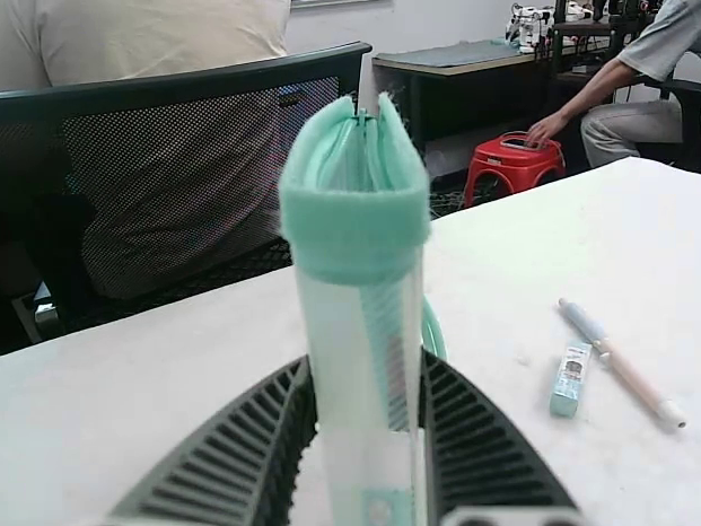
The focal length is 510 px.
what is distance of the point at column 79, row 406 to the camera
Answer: About 39.6 cm.
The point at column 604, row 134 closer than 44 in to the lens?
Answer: No.
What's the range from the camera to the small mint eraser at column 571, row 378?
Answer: About 33.5 cm.
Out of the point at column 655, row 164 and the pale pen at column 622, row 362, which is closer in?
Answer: The pale pen at column 622, row 362.
